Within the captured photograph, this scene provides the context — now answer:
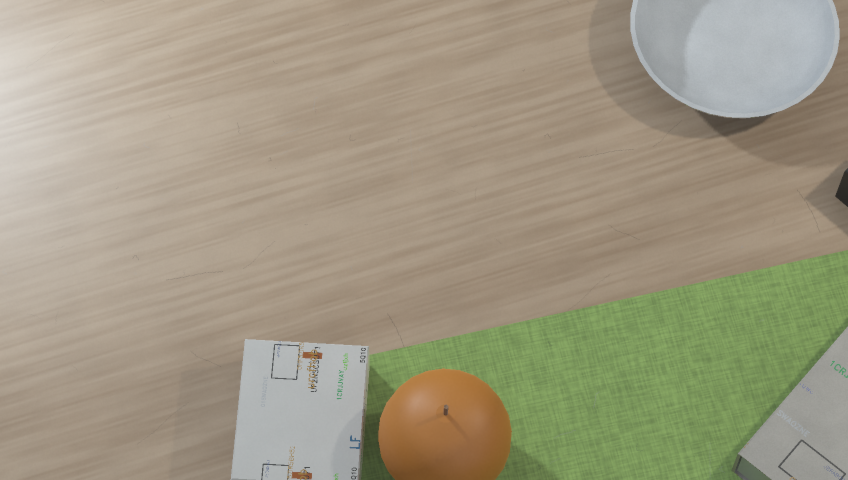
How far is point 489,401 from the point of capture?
49.74 inches

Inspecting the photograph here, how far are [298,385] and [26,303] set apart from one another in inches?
7.10

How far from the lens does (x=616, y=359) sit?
1.34 metres

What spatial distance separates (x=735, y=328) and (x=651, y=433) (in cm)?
8.5

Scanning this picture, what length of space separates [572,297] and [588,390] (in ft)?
0.20

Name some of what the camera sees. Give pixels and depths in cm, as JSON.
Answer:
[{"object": "bowl", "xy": [736, 51], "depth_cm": 142.9}]

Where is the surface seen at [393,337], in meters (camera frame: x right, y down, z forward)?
(-0.018, 0.058, 1.348)

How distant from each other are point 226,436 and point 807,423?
335 millimetres

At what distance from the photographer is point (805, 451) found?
1.28 meters

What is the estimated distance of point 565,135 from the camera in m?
1.41

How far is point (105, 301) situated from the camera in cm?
135.7

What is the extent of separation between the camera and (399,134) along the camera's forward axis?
4.614 feet

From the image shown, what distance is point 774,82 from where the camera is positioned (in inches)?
55.81

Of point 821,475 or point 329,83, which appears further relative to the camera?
point 329,83

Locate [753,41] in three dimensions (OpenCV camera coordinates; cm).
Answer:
(20.8, -12.5, 143.2)

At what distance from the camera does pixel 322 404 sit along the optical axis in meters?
1.29

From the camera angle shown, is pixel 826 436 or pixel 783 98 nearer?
pixel 826 436
